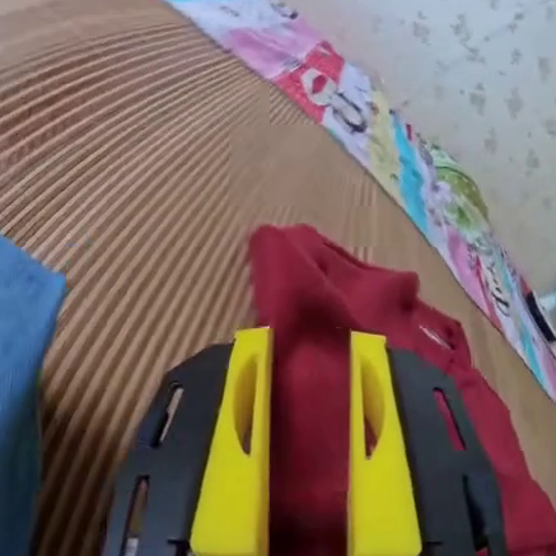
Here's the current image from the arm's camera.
Tell me the distance from the camera to point (398, 110). (in centimetres)
Answer: ~131.3 centimeters
Looking at this photo, what's the depth of point (103, 73) (centimetres)?
Answer: ~32.1 centimeters
Along the camera's optical axis, how much farther is point (416, 65) than point (89, 517) (centimetres)?
Answer: ~105.7 centimeters
